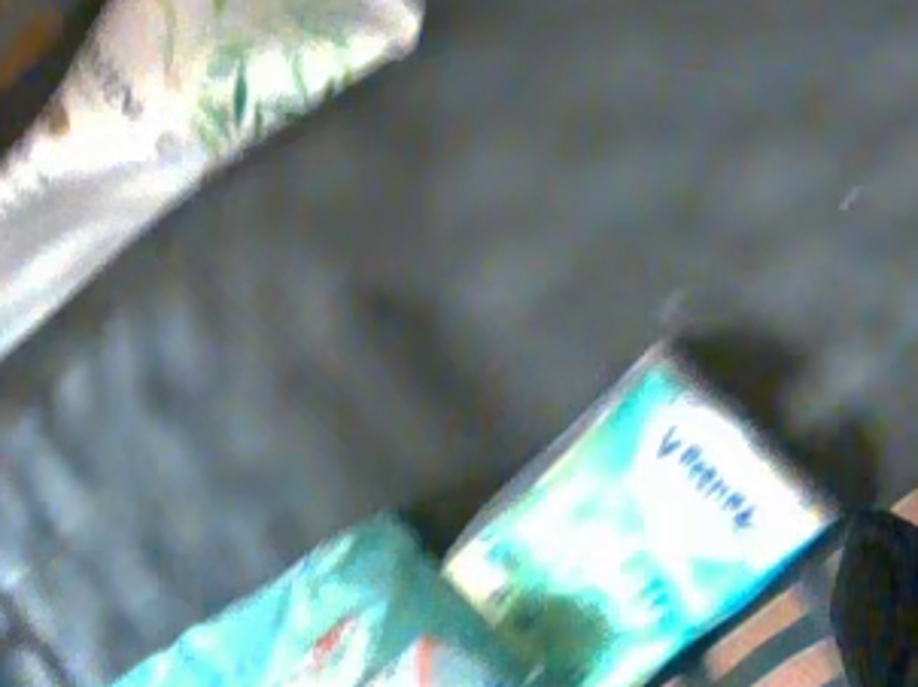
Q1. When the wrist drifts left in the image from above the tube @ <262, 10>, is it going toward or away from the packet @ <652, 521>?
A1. away from

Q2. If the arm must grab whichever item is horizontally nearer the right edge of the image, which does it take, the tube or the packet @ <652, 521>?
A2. the packet

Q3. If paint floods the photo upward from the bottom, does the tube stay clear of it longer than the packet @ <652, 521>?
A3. yes

